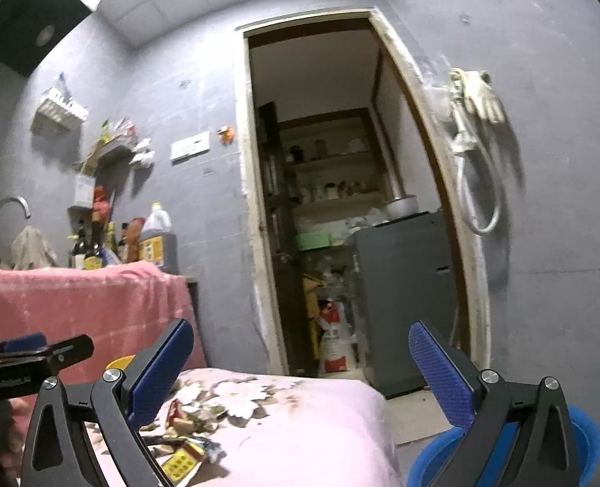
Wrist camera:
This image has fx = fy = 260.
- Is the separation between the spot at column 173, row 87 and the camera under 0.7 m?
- no
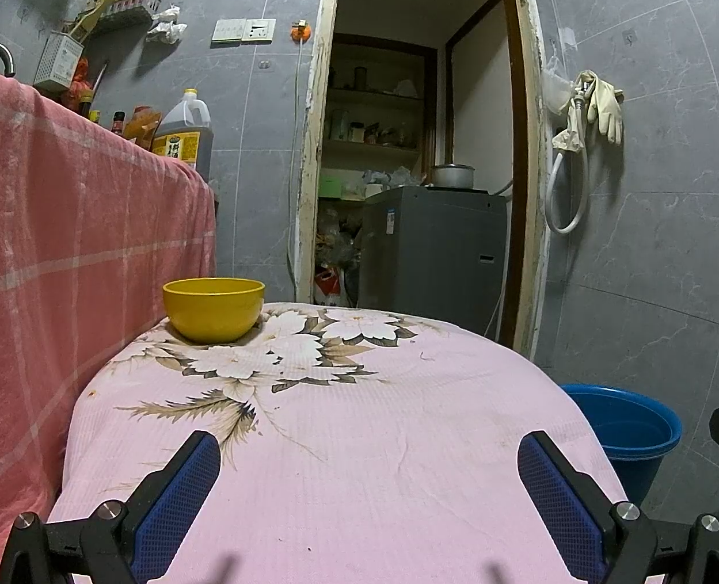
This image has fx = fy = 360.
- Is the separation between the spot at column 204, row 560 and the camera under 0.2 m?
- yes
